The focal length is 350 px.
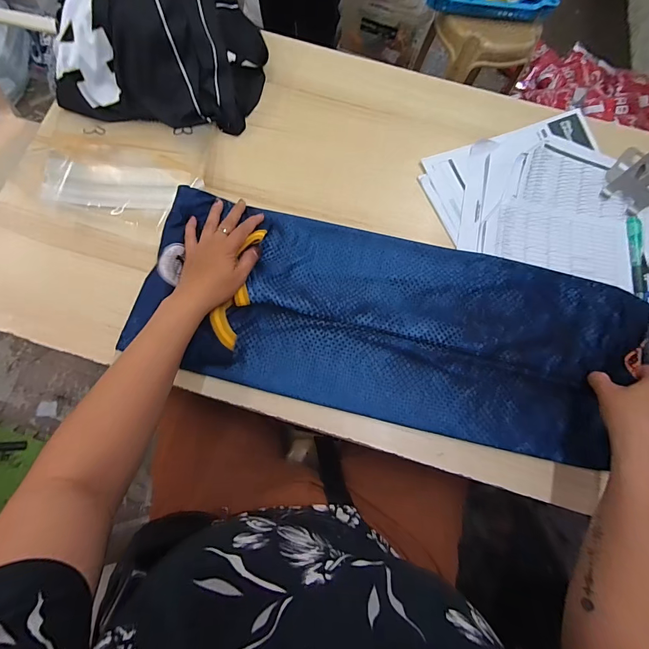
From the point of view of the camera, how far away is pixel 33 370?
1.020 m

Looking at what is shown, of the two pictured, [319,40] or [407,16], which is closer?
[319,40]

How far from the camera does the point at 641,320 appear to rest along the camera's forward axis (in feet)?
1.551

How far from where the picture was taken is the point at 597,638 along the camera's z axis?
34.9 cm

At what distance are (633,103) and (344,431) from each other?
1.694m

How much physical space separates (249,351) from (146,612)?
0.282 m

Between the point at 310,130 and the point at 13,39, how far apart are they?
1479 millimetres

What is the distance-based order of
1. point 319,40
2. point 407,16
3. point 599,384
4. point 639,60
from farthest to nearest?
point 639,60
point 407,16
point 319,40
point 599,384

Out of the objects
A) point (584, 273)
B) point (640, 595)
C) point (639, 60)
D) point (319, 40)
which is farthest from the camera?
point (639, 60)

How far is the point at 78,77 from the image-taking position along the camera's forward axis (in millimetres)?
448

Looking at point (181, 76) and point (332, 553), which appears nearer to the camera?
point (332, 553)

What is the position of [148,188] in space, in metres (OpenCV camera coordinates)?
(-0.260, -0.201, 0.490)

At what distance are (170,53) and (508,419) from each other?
656mm

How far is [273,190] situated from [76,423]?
38.4cm

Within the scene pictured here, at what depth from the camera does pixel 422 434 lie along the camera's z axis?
1.498 ft

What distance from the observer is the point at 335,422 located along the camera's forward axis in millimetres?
446

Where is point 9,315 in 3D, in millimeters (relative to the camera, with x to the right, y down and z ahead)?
(-418, -14, 442)

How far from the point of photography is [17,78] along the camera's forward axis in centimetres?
119.9

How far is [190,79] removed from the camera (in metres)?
0.463

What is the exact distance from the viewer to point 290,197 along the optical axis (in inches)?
20.17

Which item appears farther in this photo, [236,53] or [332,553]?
[236,53]

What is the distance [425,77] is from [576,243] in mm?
357

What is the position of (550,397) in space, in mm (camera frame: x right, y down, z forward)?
(284, 89, 471)
